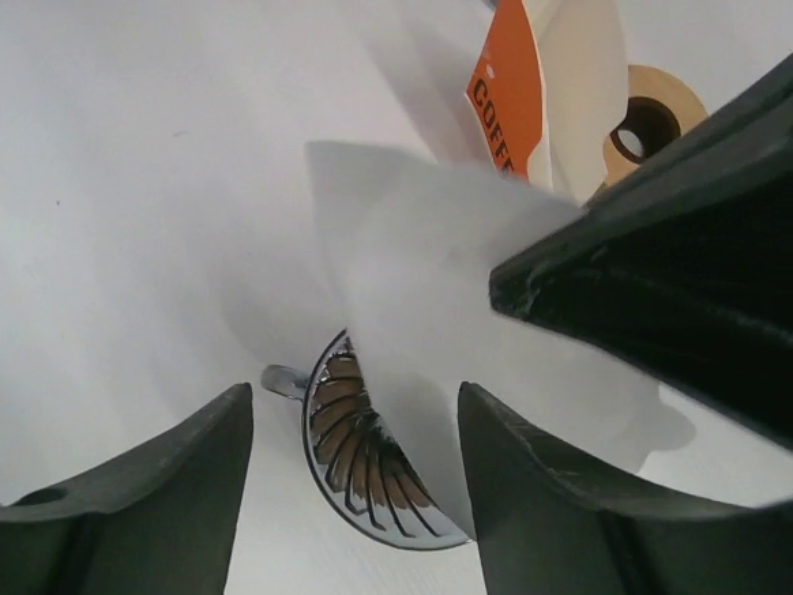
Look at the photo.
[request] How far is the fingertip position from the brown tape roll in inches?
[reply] 16.7
